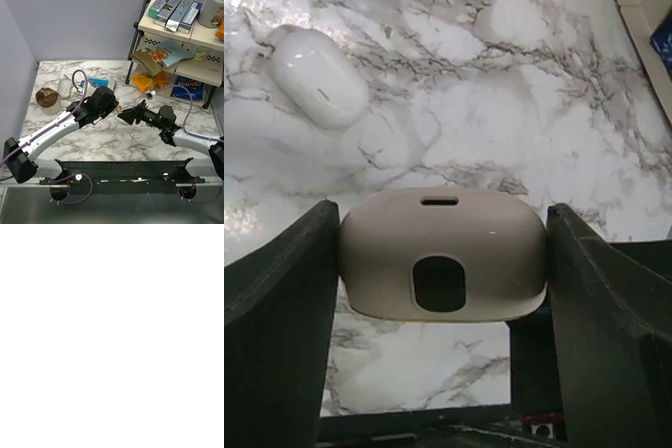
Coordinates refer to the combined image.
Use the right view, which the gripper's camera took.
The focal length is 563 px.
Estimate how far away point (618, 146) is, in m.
0.583
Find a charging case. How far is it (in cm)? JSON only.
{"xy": [441, 256], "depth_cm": 13.1}
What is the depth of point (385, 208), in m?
0.136
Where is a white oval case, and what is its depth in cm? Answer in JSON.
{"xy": [316, 76], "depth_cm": 31.5}
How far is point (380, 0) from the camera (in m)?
0.357
